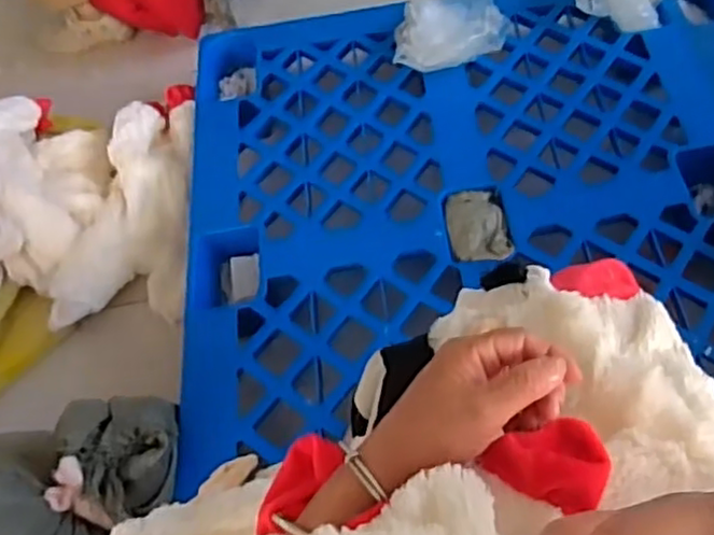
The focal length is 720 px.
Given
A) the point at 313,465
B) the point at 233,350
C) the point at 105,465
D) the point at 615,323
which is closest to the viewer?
the point at 313,465

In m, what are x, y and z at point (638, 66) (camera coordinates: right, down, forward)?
(0.563, -0.403, 1.337)

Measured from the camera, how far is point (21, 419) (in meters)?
1.323

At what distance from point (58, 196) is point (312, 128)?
490 mm

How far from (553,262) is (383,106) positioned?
19.22 inches

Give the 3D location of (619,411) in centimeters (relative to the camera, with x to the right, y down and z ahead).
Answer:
(17.8, 9.7, 46.4)

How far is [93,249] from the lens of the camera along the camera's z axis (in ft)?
4.536

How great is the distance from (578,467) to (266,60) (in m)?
1.298

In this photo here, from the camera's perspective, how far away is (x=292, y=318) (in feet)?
3.911

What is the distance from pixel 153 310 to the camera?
4.518 feet

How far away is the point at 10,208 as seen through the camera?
4.666ft

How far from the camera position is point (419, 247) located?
1209 millimetres

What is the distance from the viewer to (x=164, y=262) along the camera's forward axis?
141.2 centimetres

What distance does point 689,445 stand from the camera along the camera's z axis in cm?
43.3

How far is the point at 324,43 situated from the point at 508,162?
495 millimetres

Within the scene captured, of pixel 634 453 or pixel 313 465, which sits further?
pixel 313 465

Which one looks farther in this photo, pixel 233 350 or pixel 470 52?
pixel 470 52

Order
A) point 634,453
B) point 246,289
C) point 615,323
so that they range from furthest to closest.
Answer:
point 246,289
point 615,323
point 634,453

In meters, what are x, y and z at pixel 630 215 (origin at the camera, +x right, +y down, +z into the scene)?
(0.462, -0.087, 1.141)

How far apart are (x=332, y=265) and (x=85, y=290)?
453 mm

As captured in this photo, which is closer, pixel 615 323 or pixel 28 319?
pixel 615 323

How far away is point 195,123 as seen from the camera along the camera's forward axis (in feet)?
4.837

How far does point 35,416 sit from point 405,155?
30.25 inches
